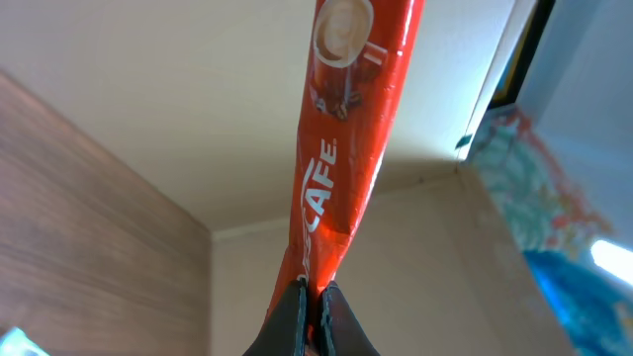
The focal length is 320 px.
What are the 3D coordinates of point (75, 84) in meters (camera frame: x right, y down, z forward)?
(-0.359, -0.140, 0.480)

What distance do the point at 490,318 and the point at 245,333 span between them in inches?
22.48

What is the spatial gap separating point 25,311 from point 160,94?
0.346 metres

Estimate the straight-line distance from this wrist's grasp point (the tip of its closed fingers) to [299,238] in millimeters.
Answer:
17

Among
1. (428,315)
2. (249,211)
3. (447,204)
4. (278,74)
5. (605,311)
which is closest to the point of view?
(278,74)

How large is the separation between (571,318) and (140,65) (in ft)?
7.750

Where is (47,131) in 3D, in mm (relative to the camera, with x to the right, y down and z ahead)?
(-413, -72, 494)

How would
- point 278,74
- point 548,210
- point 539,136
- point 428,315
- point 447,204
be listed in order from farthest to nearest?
point 539,136, point 548,210, point 447,204, point 428,315, point 278,74

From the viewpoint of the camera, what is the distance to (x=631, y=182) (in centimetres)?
182.2

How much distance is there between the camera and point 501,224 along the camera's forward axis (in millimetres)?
780

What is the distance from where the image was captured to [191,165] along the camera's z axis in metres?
0.693

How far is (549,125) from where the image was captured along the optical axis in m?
2.271

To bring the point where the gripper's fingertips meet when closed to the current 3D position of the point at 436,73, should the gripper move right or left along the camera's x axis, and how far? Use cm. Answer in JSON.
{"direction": "right", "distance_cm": 22.5}

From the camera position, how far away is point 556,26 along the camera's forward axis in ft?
6.602

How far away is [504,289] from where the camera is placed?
2.331ft

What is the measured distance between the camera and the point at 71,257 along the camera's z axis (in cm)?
48.2

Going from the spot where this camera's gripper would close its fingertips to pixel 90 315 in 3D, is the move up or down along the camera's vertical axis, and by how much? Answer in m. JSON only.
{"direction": "down", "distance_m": 0.179}

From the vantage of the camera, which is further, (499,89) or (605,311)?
(499,89)

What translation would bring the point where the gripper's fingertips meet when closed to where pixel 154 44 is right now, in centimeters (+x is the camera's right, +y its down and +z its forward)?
(-22.3, -22.1, 35.3)

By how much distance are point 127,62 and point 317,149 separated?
1.590 feet

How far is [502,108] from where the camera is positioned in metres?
2.555

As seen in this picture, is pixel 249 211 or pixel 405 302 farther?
pixel 249 211

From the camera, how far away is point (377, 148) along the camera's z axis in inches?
3.37

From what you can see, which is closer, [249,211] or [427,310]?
[427,310]

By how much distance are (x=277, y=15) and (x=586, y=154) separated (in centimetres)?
242.3

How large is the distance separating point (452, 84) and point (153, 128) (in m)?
0.567

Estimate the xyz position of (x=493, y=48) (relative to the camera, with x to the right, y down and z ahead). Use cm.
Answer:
(31.4, -22.4, 55.6)
